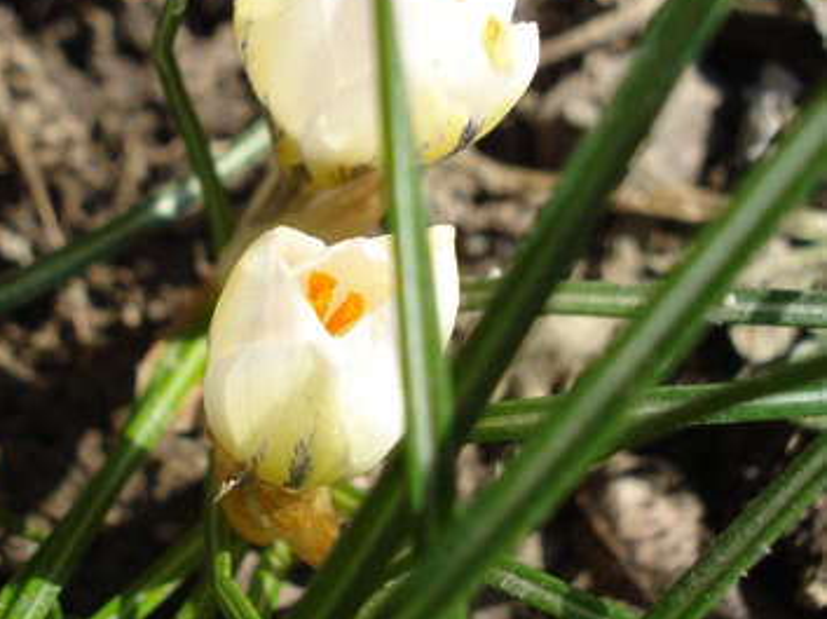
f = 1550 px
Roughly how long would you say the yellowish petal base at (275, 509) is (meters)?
0.013 m
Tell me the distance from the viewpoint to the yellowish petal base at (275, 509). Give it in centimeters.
14.6 cm
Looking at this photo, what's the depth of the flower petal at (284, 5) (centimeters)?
14.2 cm
